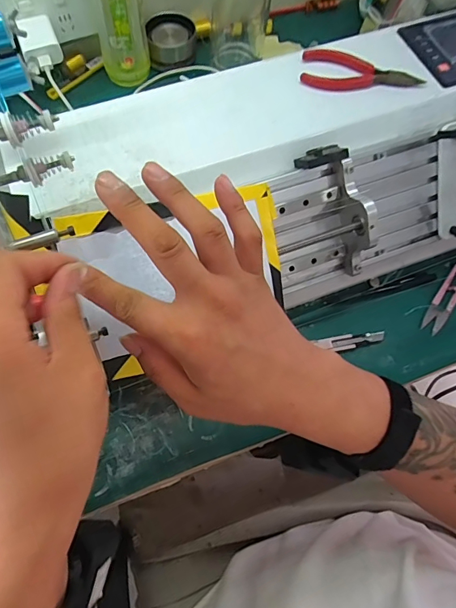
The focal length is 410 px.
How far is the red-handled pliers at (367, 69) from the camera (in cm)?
42.3
